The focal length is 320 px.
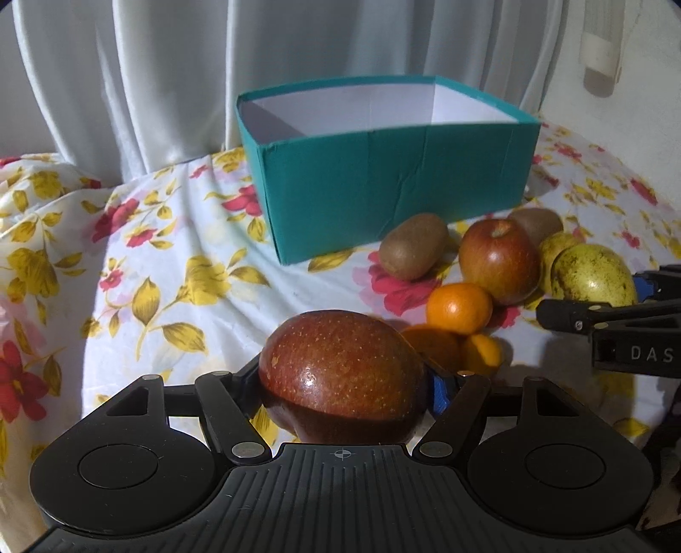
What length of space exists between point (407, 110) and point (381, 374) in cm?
42.1

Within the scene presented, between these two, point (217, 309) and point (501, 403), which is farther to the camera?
point (217, 309)

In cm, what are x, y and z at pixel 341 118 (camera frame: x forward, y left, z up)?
(38.5, 0.0, 21.5)

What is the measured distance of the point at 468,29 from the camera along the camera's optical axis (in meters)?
0.412

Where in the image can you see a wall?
[630,59]

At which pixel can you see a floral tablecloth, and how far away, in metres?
[170,264], 0.271 metres

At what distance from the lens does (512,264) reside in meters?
0.195

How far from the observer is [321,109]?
0.368 meters

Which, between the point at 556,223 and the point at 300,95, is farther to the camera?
the point at 300,95

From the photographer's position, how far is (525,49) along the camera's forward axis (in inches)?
18.51

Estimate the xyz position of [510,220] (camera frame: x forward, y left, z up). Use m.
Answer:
(0.215, -0.129, 0.045)

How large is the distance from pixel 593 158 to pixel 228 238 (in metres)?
0.690

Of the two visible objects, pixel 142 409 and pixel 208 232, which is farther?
pixel 208 232

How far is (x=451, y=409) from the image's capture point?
0.076 meters

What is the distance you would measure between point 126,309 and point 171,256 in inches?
2.73

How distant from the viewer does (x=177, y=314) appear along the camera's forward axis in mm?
231

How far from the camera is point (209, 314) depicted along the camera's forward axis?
22.7cm

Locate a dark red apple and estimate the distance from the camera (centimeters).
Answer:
(340, 374), 9.1 centimeters

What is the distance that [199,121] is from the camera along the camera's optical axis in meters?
0.394

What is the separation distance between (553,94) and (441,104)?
0.458m

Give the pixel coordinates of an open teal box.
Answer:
(391, 196)
